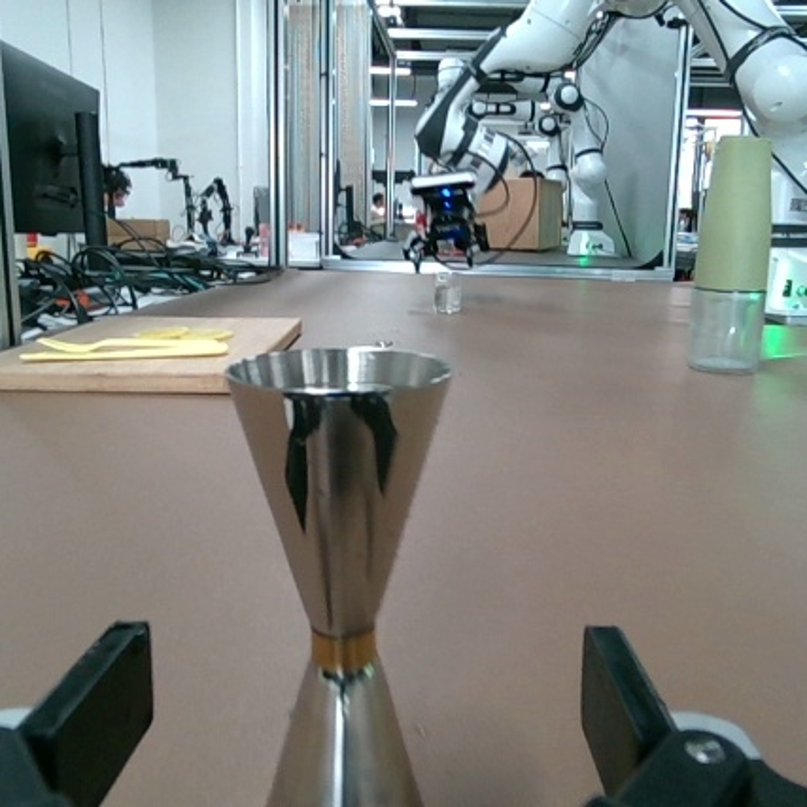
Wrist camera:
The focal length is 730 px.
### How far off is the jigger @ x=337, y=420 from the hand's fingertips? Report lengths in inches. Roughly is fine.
I estimate 2 in.

